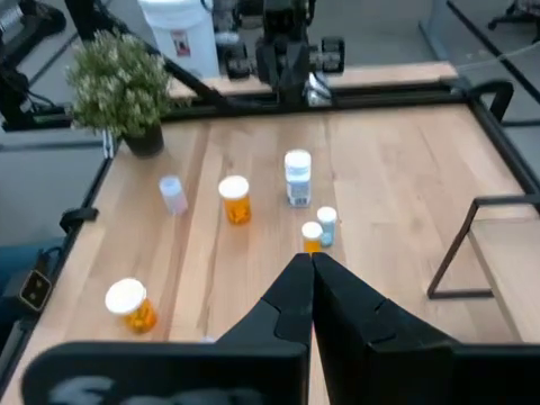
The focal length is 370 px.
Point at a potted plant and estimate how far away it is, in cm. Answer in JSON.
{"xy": [118, 78], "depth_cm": 54.8}
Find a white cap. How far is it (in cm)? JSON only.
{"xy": [126, 296], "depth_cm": 42.5}
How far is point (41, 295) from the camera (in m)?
0.490
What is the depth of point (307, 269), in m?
0.092
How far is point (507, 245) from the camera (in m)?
0.341
